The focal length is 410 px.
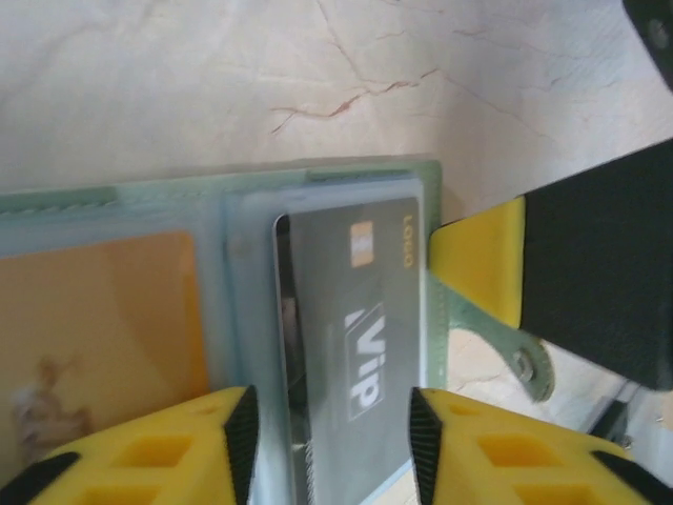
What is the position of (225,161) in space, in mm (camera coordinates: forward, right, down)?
(91, -23, -20)

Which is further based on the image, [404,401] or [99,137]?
[404,401]

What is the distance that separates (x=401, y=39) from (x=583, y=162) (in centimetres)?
16.8

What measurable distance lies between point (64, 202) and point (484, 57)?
0.147 metres

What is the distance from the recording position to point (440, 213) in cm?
14.6

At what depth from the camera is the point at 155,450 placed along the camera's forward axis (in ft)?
0.229

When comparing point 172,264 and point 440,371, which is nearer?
point 172,264

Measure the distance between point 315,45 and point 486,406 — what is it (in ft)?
0.298

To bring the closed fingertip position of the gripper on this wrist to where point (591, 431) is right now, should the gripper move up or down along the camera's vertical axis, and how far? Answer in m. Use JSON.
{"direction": "down", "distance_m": 0.107}

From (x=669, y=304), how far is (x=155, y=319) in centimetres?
10.9

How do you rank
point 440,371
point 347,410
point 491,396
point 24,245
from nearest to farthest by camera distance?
point 24,245
point 347,410
point 440,371
point 491,396

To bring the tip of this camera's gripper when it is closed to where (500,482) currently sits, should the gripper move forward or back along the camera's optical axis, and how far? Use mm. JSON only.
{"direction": "back", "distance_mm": 37}

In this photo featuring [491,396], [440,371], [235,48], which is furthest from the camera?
[491,396]

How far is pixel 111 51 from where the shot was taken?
0.241ft

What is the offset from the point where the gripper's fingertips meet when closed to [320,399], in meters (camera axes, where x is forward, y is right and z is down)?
(0.015, -0.003, 0.003)

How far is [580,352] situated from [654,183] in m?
0.042

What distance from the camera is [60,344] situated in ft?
0.236

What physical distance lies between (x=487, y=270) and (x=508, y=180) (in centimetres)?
8.2

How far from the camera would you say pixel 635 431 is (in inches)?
17.08

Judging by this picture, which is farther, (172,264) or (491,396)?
(491,396)

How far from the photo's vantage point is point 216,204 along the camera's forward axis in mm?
89

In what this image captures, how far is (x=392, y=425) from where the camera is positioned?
0.433 feet

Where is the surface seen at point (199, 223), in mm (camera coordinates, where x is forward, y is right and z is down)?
(87, -28, -6)

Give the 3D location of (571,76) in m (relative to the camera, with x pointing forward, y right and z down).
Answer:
(0.209, 0.124, -0.091)

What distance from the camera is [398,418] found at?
0.439ft

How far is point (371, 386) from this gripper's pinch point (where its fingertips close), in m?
0.031

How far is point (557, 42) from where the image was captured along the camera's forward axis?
19.4 centimetres
